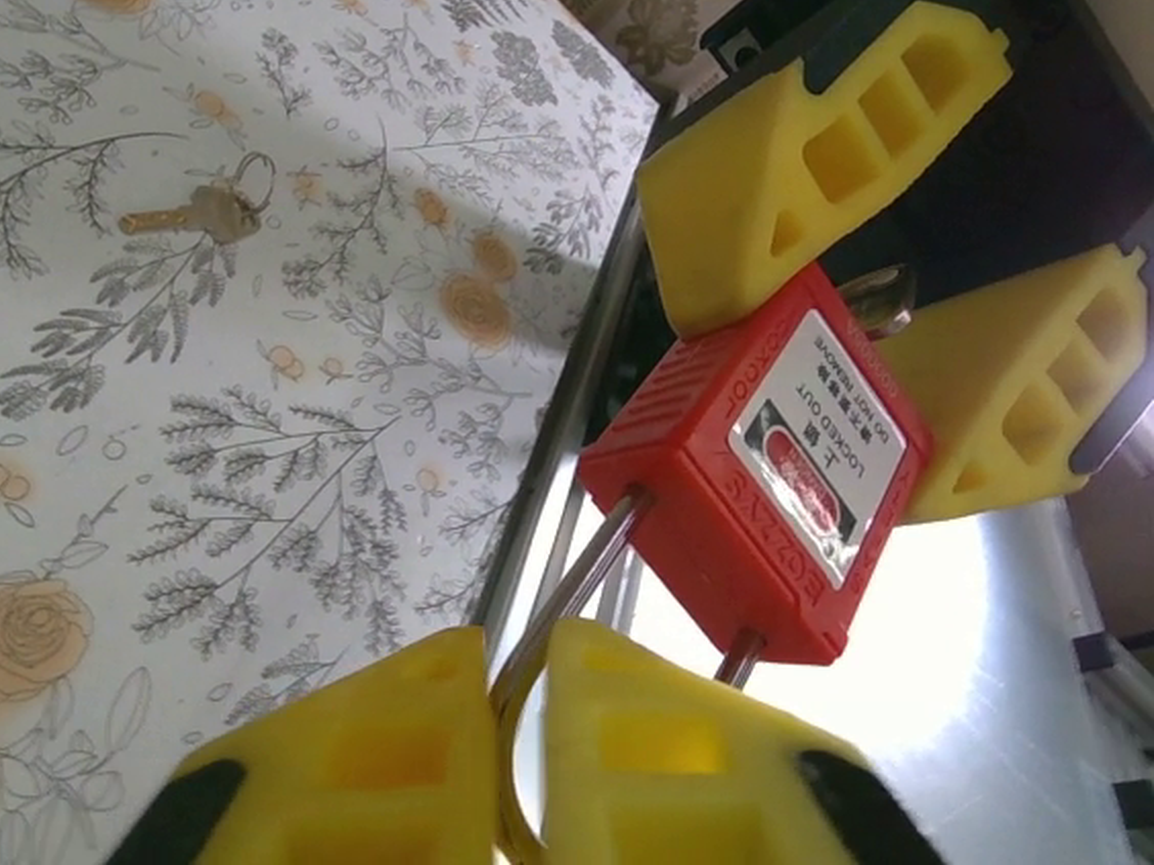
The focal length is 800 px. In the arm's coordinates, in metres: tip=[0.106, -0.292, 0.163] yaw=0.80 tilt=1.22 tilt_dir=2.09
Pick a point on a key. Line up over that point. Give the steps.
Key: pixel (215, 211)
Spot straight below the gripper: (129, 837)
Gap right in the image ~ -0.028 m, after correcting for the viewing angle (in raw pixels, the point is right of the landing spot)
Gap up in the image ~ 0.198 m
Image right, in the arm's axes = (cos(yaw), sin(yaw)) = (cos(0.80), sin(0.80)) = (0.697, 0.717)
Image up, in the arm's axes = (-sin(yaw), cos(yaw)) = (-0.717, 0.697)
Move = gap right * image right + gap up * image up = -0.028 * (0.697, 0.717) + 0.198 * (-0.717, 0.697) = (-0.161, 0.118) m
Target = tip + move = (0.106, -0.292) + (-0.161, 0.118) = (-0.055, -0.174) m
Distance to move = sqrt((-0.161)**2 + 0.118**2) = 0.200 m
Lined up already (within 0.02 m)? 0.200 >= 0.02, so no
